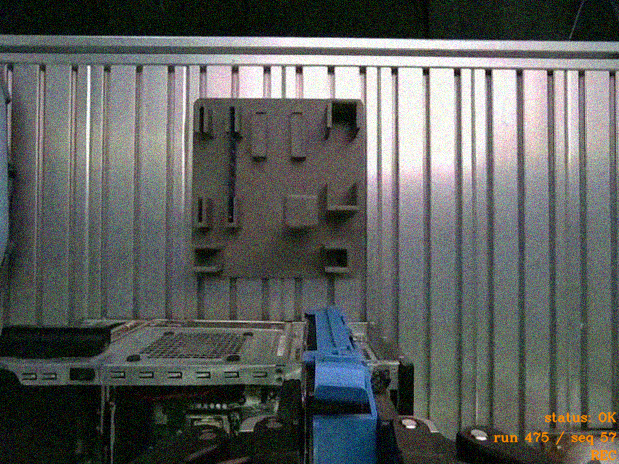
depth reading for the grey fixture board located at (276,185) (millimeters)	459
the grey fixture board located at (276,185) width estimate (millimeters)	208
